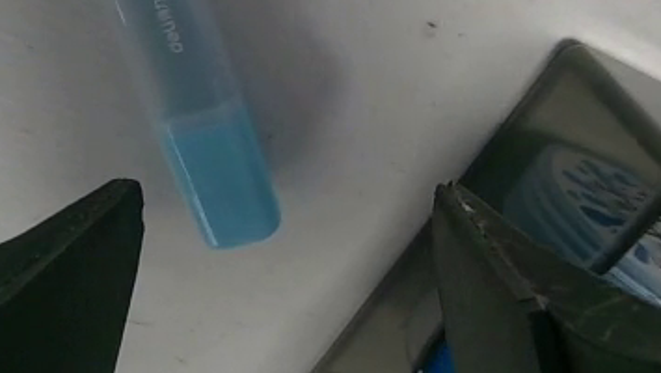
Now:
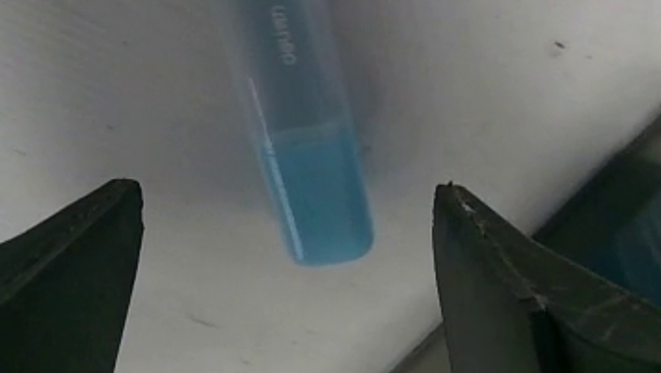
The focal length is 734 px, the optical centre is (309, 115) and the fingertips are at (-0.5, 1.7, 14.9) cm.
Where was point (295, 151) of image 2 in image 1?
[193, 136]
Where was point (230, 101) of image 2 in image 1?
[132, 96]
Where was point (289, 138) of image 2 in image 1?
[186, 123]
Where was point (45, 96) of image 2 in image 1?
out of view
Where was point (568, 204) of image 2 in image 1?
[464, 176]
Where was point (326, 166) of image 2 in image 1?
[226, 149]
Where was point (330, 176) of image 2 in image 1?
[230, 158]
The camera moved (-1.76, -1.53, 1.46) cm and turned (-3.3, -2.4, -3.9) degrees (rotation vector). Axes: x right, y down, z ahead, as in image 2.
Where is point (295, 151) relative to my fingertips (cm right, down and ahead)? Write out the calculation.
In image 1: (193, 136)
Lens distortion: small
Without the rotation = (193, 136) rotated by (3.3, 2.4, 3.9) degrees = (225, 87)
Parallax in x = 225 − 295 = -70 px
Pixels from centre = 225 − 309 = -84 px
Depth = (focal length × move right − pixels from centre × move ahead) / parallax = (734 × (-1.76) − (-84) × 1.46) / (-70) = (-1291.84 − (-122.64)) / (-70) = -1169.2 / (-70) = 16.7 cm
Right of the camera = (x − centre x) × depth / focal length = (295 − 309) × 16.7 / 734 = -0.3 cm
Down from the camera = (y − centre y) × depth / focal length = (151 − 115) × 16.7 / 734 = 0.8 cm
Offset = (right, down, depth) − fingertips = (-0.3, 0.8, 16.7) − (-0.5, 1.7, 14.9) = (0.2, -0.9, 1.8) cm
If I closed now, would that point be between the fingertips? no
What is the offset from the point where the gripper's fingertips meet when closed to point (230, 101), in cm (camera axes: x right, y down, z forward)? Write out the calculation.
In image 1: (132, 96)
Lens distortion: small
Without the rotation = (132, 96) rotated by (3.3, 2.4, 3.9) degrees = (167, 43)
Parallax in x = 167 − 230 = -63 px
Pixels from centre = 167 − 309 = -142 px
Depth = (focal length × move right − pixels from centre × move ahead) / parallax = (734 × (-1.76) − (-142) × 1.46) / (-63) = (-1291.84 − (-207.32)) / (-63) = -1084.52 / (-63) = 17.2 cm
Right of the camera = (x − centre x) × depth / focal length = (230 − 309) × 17.2 / 734 = -1.9 cm
Down from the camera = (y − centre y) × depth / focal length = (101 − 115) × 17.2 / 734 = -0.3 cm
Offset = (right, down, depth) − fingertips = (-1.9, -0.3, 17.2) − (-0.5, 1.7, 14.9) = (-1.4, -2.0, 2.3) cm
If I closed now, would that point be between the fingertips? no
